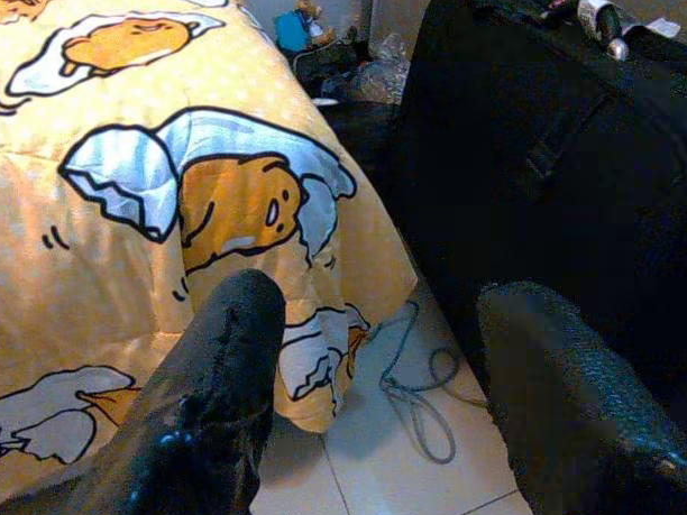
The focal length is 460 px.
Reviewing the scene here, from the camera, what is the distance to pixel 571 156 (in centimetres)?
57.7

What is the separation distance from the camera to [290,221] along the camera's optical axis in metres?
0.500

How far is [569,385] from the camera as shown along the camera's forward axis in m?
0.066

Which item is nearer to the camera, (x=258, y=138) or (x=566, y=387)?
(x=566, y=387)

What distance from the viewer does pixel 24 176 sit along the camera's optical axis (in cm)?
40.6

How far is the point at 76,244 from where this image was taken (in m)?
0.421

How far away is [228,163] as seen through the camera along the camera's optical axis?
45.7 cm

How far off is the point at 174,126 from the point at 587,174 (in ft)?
1.577

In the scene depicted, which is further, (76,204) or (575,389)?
(76,204)

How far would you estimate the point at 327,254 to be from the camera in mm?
562

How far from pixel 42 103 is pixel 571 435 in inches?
20.26

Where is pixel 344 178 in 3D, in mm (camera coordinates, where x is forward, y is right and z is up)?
(540, 1, 93)

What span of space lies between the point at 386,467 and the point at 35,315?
23.49 inches

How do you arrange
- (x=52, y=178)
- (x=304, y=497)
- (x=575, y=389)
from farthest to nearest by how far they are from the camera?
1. (x=304, y=497)
2. (x=52, y=178)
3. (x=575, y=389)

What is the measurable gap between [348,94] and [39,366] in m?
1.004

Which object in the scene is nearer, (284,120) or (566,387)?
(566,387)

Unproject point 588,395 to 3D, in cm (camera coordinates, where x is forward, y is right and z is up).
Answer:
(6.3, 3.4, -1.9)

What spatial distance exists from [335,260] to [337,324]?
0.107 metres

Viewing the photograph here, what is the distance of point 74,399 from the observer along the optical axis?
21.82 inches

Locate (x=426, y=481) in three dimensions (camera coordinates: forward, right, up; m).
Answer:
(0.775, 0.141, -0.383)

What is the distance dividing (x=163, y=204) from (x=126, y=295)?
0.343ft

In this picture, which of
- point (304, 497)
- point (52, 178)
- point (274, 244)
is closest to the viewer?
point (52, 178)

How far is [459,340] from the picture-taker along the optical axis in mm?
945
